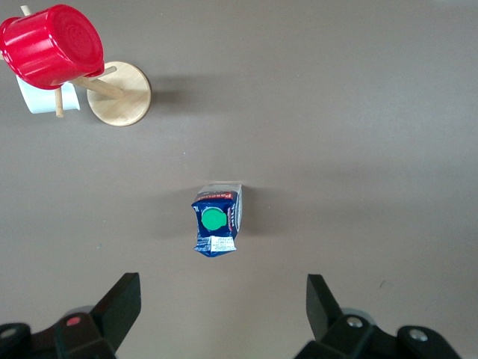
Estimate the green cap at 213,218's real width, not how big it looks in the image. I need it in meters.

0.036

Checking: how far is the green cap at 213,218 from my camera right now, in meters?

0.417

